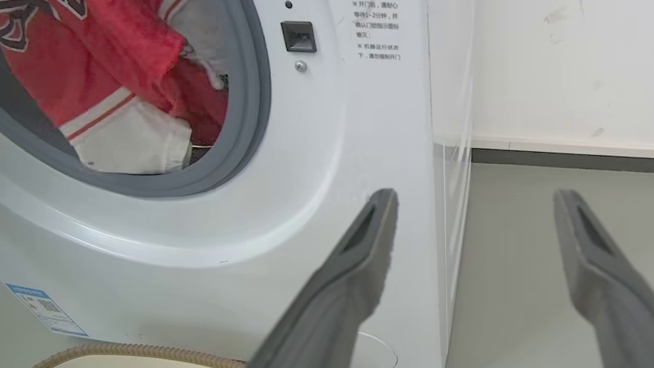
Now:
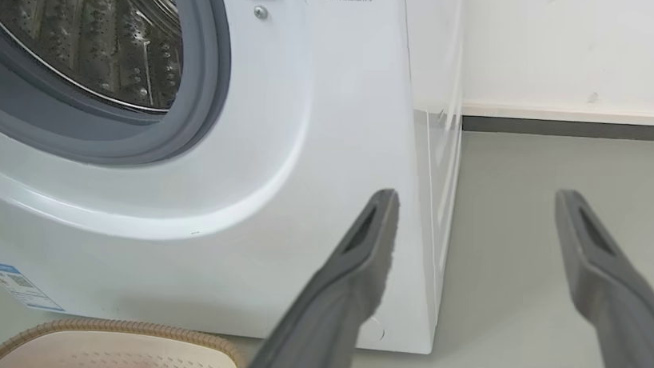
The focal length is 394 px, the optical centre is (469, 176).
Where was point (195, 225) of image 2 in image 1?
[225, 254]
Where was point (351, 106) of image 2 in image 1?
[378, 147]
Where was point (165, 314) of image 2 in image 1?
[187, 340]
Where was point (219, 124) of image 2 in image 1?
[256, 159]
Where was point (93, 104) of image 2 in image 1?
hidden
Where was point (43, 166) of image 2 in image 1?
[86, 197]
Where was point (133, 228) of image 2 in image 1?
[165, 256]
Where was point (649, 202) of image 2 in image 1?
out of view
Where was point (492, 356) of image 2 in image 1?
out of view
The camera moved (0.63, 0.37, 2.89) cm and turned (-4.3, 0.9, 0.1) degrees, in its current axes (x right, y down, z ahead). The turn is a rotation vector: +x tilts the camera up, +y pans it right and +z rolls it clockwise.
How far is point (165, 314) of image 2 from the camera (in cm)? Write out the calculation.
Match in image 1: (187, 340)
Lens distortion: too large to triangulate
Depth ≈ 50.4 cm
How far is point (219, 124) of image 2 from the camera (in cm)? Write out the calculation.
Match in image 1: (256, 159)
Lens distortion: small
With the camera's turn undone = (256, 159) rotated by (4.3, -0.9, -0.1) degrees = (247, 129)
Parallax in x = 247 - 219 = 28 px
Pixels from centre = 247 - 469 = -222 px
Depth = (focal length * move right - pixels from centre * move ahead) / parallax = (394 * 0.63 - (-222) * 2.89) / 28 = (248.22 - (-641.58)) / 28 = 889.8 / 28 = 31.8 cm
